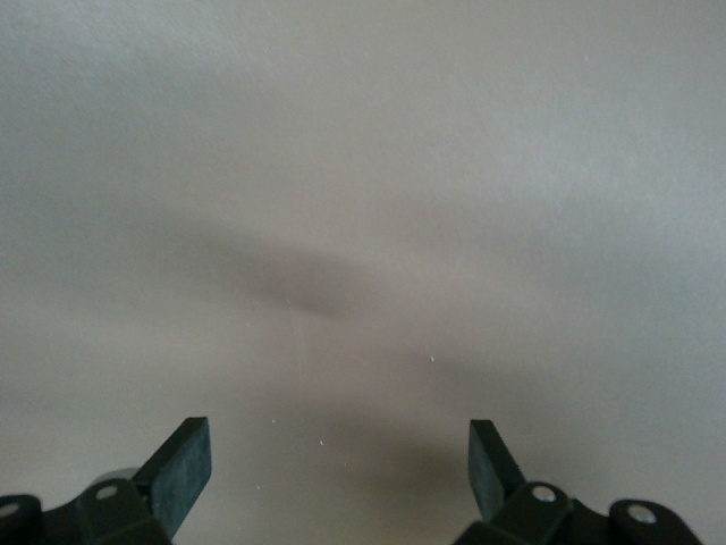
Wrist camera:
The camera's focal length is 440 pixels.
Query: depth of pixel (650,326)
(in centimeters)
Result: 27.1 cm
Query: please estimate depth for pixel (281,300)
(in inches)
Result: 10.4 in
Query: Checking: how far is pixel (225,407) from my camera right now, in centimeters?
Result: 28.8 cm
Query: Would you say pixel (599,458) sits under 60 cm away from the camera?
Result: yes
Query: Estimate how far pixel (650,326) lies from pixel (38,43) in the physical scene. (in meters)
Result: 0.376 m
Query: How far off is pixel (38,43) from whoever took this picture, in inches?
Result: 8.6 in
